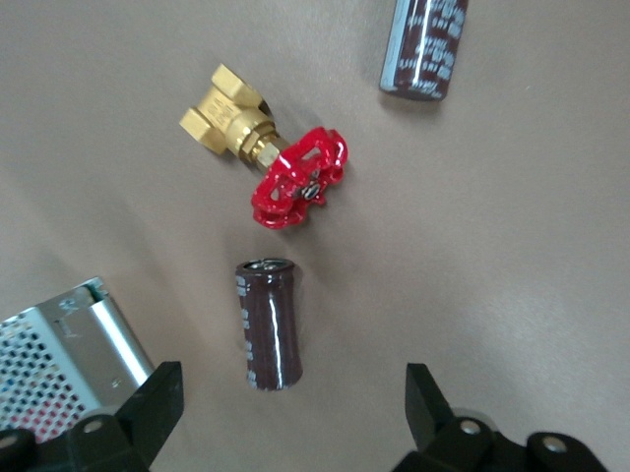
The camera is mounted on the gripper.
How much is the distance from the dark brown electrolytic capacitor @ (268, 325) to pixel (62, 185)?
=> 13.9cm
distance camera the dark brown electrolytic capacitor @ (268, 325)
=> 18.2cm
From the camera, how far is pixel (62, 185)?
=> 20.8cm
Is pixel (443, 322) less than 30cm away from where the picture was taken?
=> Yes
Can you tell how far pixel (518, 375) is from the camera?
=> 20.6cm
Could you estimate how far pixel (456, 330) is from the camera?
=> 20.4cm
